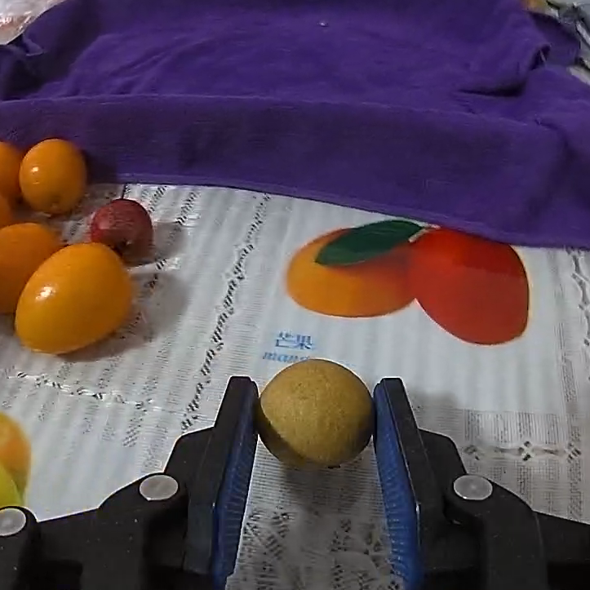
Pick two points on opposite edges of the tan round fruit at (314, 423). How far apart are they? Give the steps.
Real size ~ 2.5 cm
Opposite edges: (314, 359), (314, 468)
Apparent size = 468 - 359 = 109 px
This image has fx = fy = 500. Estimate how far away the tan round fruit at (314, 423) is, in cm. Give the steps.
Depth = focal length * real size / apparent size = 500 * 2.5 / 109 = 11.5 cm
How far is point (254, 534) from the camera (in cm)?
11.3
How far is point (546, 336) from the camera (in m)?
0.150
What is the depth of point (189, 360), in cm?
15.0
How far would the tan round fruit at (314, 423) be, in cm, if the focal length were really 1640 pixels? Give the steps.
Depth = focal length * real size / apparent size = 1640 * 2.5 / 109 = 37.6 cm
